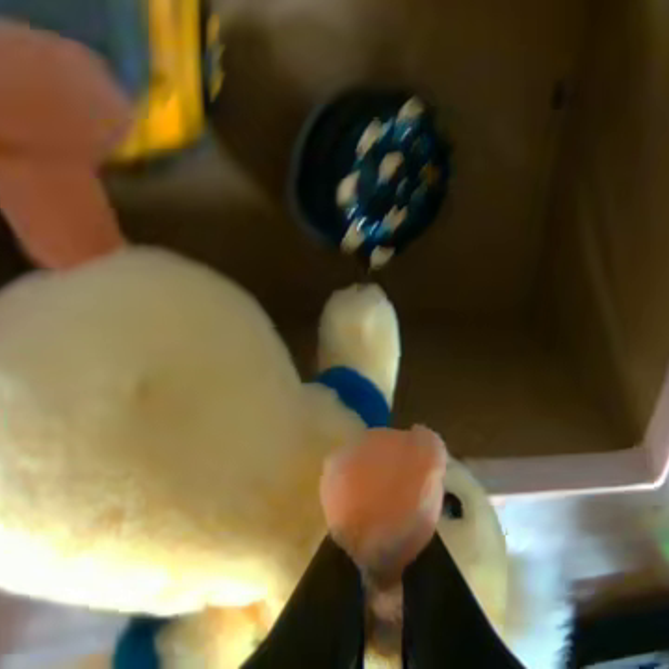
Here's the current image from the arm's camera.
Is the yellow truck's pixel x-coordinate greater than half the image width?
No

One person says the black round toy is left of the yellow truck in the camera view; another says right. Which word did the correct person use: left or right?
Right

